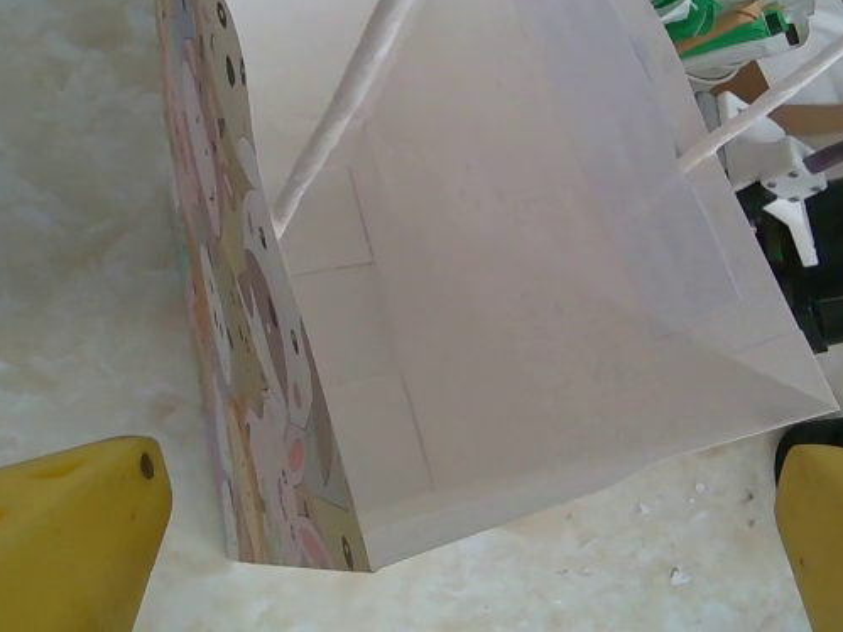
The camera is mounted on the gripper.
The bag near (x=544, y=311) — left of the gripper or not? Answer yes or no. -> No
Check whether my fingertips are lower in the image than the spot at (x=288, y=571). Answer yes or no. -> No.
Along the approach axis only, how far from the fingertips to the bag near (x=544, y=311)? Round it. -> 13 centimeters forward.
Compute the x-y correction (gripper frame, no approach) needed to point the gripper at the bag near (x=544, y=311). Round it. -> 3 centimeters right, 6 centimeters down.
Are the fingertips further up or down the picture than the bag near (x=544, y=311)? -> Down.
